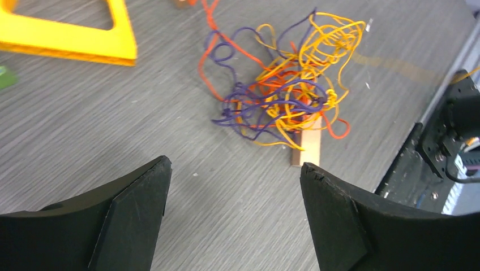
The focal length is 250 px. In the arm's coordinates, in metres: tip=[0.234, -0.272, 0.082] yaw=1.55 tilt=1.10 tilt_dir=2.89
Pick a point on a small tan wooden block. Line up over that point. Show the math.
Small tan wooden block: at (311, 135)
Spot straight below the gripper: (203, 170)
Offset right in the picture ≈ 0.108 m
Offset up in the picture ≈ 0.036 m
Picture right, in the arm's axes = (cos(yaw), sin(yaw)) = (cos(1.55), sin(1.55)) = (0.021, 1.000)
Picture up, in the arm's axes = (-sin(yaw), cos(yaw)) = (-1.000, 0.021)
Move = offset right · picture right + offset up · picture up = 0.108 · (0.021, 1.000) + 0.036 · (-1.000, 0.021) = (-0.034, 0.109) m
Target = tip + move = (0.234, -0.272) + (-0.034, 0.109) = (0.200, -0.163) m
Length of the move = √((-0.034)² + 0.109²) = 0.114 m
Lined up already (within 0.02 m)? 0.114 ≥ 0.02, so no
